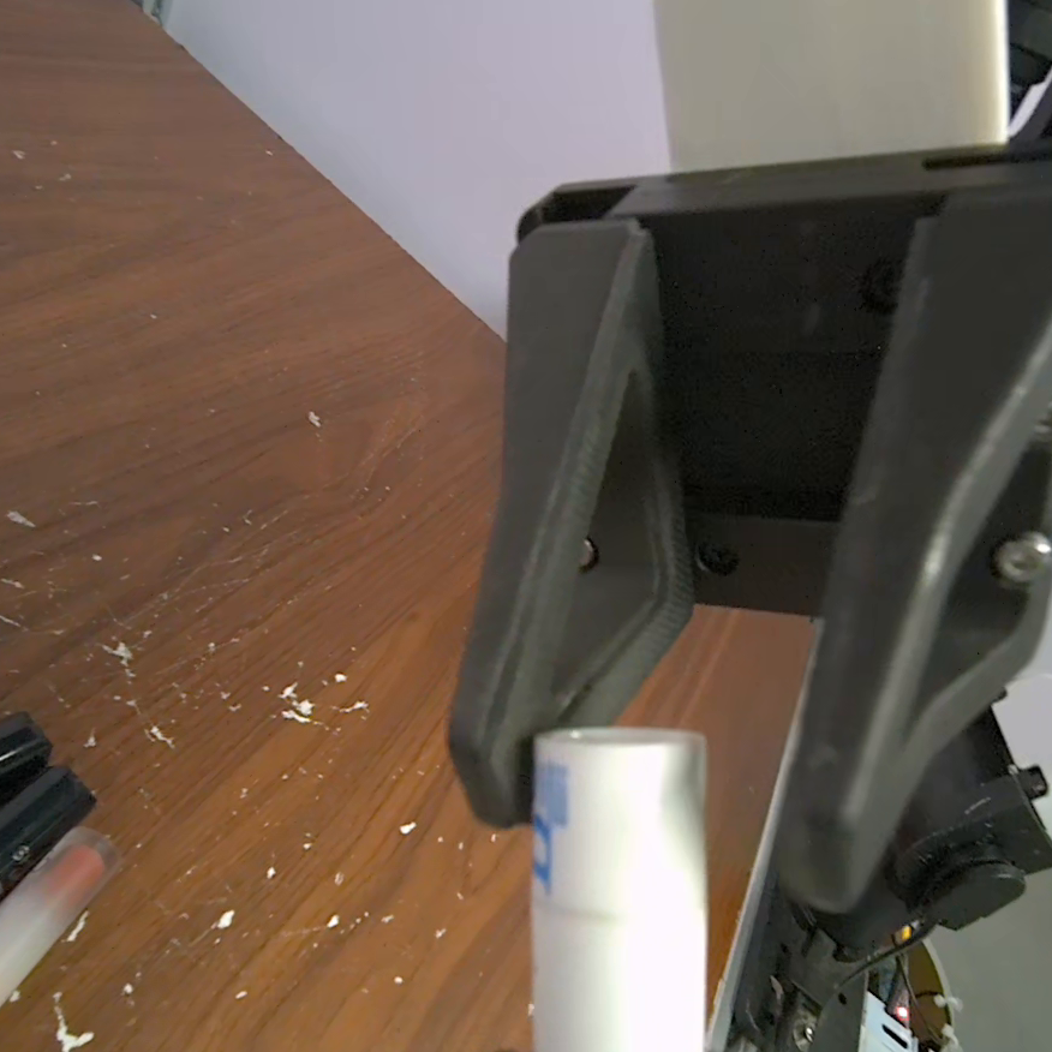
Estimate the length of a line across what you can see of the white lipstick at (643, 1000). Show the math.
Actual size ≈ 1.8 cm
Edge pixels: (532, 1000), (705, 1000)
Size in the image = 705 - 532 = 173 px
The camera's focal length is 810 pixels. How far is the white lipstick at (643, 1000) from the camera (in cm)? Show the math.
Distance from the camera = focal length * actual size / size in the image = 810 * 1.8 / 173 = 8.4 cm
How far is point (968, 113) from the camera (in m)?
0.11
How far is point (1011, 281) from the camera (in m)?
0.09
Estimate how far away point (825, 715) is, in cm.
7.5
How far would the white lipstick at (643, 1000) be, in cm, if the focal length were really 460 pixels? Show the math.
Distance from the camera = focal length * actual size / size in the image = 460 * 1.8 / 173 = 4.8 cm
